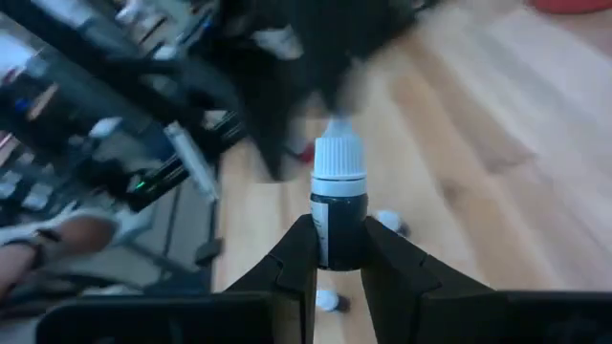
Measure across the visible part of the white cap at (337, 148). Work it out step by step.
Actual size: about 1.5 cm
Edges: (315, 148), (362, 148)
Size in the image = 362 - 315 = 47 px
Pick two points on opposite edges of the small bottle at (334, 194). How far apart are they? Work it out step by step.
Actual size: about 1.7 cm
Edges: (311, 194), (366, 194)
Size in the image = 366 - 311 = 55 px
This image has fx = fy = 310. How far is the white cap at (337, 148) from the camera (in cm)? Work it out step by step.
Depth = focal length * actual size / size in the image = 310 * 1.5 / 47 = 9.9 cm
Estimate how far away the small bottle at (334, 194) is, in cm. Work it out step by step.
Depth = focal length * actual size / size in the image = 310 * 1.7 / 55 = 9.6 cm
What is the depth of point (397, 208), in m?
0.318
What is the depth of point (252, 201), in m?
0.465
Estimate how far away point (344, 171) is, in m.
0.094
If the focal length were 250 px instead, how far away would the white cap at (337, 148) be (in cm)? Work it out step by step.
Depth = focal length * actual size / size in the image = 250 * 1.5 / 47 = 8.0 cm
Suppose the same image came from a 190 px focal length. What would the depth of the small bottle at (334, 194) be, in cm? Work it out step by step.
Depth = focal length * actual size / size in the image = 190 * 1.7 / 55 = 5.9 cm
